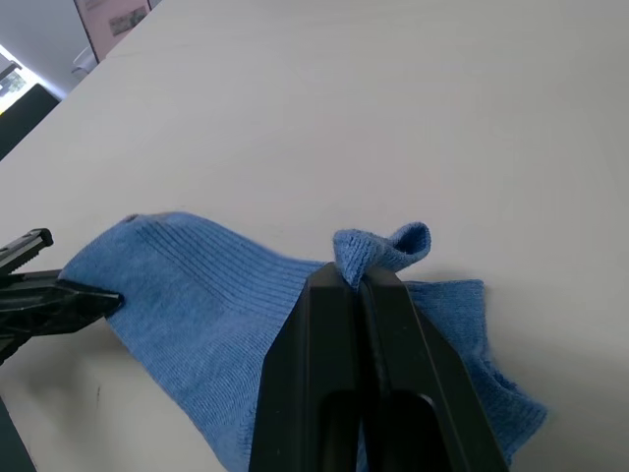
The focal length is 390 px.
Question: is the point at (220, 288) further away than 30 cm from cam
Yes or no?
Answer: No.

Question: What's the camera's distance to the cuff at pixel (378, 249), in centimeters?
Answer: 9.0 cm, roughly.

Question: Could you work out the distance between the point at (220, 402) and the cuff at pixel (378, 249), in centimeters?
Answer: My estimate is 8.9 cm.

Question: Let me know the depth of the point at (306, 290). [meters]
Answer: Looks like 0.076 m.

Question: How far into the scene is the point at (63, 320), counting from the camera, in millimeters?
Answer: The camera is 186 mm from the point at (63, 320).

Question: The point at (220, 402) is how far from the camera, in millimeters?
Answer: Somewhere near 137 mm.

